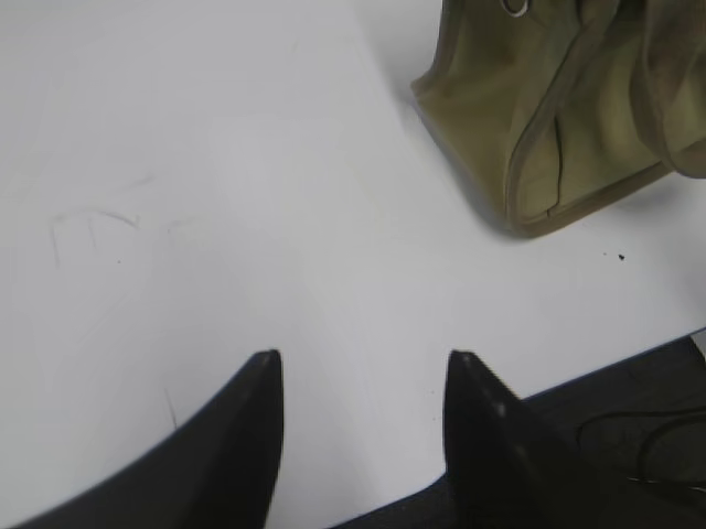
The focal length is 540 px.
Q: Measure the gap from the fingertips to the khaki fabric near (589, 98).
[A] 55.1cm
[B] 25.8cm
A: B
